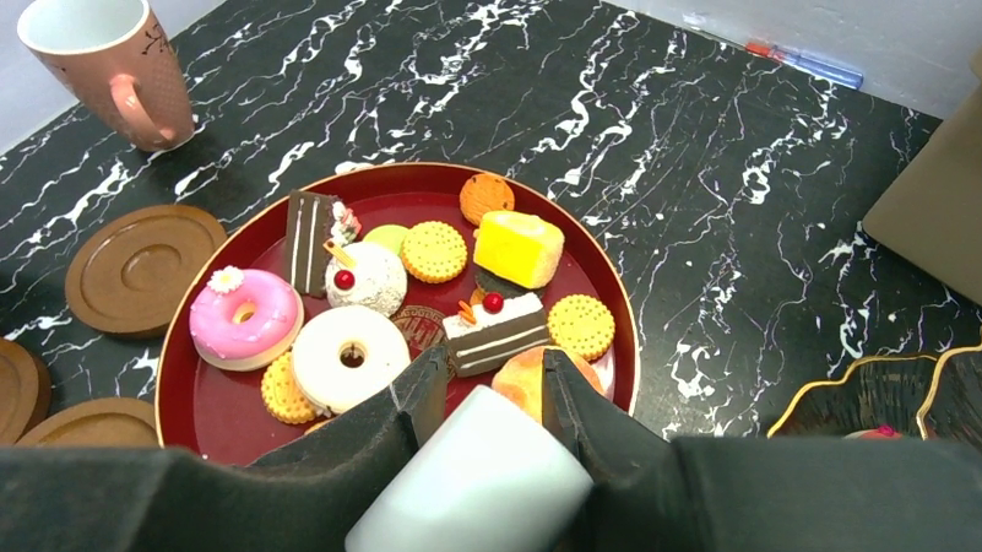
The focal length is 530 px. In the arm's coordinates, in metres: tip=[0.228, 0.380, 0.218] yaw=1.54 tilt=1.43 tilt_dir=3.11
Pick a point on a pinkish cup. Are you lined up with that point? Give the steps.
Pinkish cup: pixel (74, 38)
Where the gripper would land if it went straight down: (502, 505)
Gap right in the image ≈ -0.314 m
Gap up in the image ≈ 0.308 m
Image right, in the arm's axes = (cos(yaw), sin(yaw)) = (cos(1.54), sin(1.54)) = (0.031, 1.000)
Image up, in the arm's axes = (-sin(yaw), cos(yaw)) = (-1.000, 0.031)
Move = gap right × image right + gap up × image up = -0.314 × (0.031, 1.000) + 0.308 × (-1.000, 0.031) = (-0.318, -0.304) m
New position = tip + move = (0.228, 0.380) + (-0.318, -0.304) = (-0.090, 0.076) m
Length of the move = √((-0.318)² + (-0.304)²) = 0.440 m
Lined up (within 0.02 m)? 0.440 ≥ 0.02, so no
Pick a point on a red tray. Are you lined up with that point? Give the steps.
Red tray: pixel (215, 421)
Where the gripper would land if it went straight down: (502, 505)
Gap right in the image ≈ -0.180 m
Gap up in the image ≈ 0.049 m
Image right, in the arm's axes = (cos(yaw), sin(yaw)) = (cos(1.54), sin(1.54)) = (0.031, 1.000)
Image up, in the arm's axes = (-sin(yaw), cos(yaw)) = (-1.000, 0.031)
Move = gap right × image right + gap up × image up = -0.180 × (0.031, 1.000) + 0.049 × (-1.000, 0.031) = (-0.055, -0.178) m
New position = tip + move = (0.228, 0.380) + (-0.055, -0.178) = (0.173, 0.202) m
Length of the move = √((-0.055)² + (-0.178)²) = 0.186 m
Lined up (within 0.02 m)? 0.186 ≥ 0.02, so no
